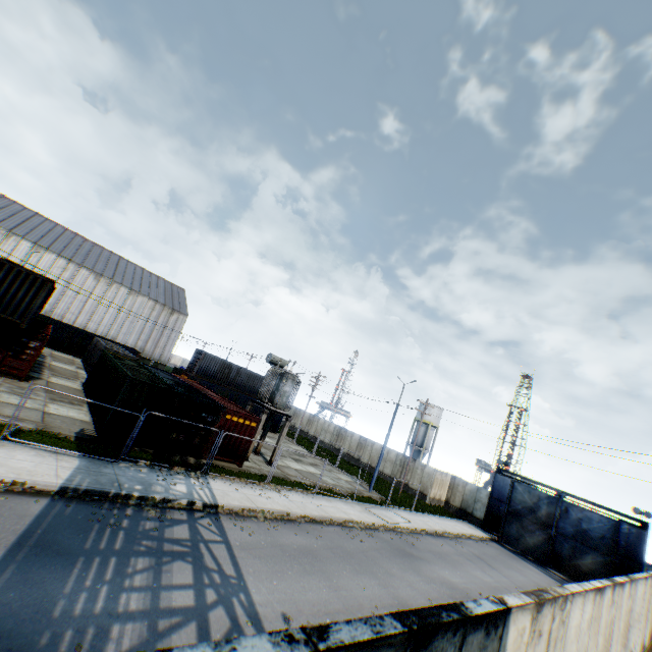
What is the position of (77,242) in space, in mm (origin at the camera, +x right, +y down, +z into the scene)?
(-41804, -13992, 54938)

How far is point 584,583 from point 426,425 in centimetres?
5097

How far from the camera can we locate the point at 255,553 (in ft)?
35.4

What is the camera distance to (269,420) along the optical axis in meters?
25.0

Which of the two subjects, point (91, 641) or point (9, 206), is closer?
point (91, 641)

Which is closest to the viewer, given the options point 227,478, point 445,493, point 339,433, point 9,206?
point 227,478

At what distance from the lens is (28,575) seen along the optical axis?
21.4 ft

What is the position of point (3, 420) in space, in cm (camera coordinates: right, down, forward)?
(-1255, 367, 1269)

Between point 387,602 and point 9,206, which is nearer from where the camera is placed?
point 387,602

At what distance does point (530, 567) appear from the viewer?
2455 centimetres

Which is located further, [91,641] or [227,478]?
[227,478]

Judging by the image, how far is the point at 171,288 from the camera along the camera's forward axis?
65438 millimetres

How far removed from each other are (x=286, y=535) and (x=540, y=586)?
18.7 metres

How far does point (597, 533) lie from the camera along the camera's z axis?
26375mm

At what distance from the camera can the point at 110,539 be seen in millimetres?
8609

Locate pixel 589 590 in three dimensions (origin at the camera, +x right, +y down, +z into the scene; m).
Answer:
(6.11, 6.13, 7.56)

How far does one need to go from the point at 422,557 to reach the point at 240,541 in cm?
1094

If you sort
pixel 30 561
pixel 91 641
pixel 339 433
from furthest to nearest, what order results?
pixel 339 433 → pixel 30 561 → pixel 91 641

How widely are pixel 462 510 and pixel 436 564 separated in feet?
65.5

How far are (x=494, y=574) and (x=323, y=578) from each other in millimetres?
14479

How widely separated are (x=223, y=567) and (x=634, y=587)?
50.8ft

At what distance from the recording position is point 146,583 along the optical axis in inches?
298

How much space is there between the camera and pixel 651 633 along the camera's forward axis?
60.3 ft
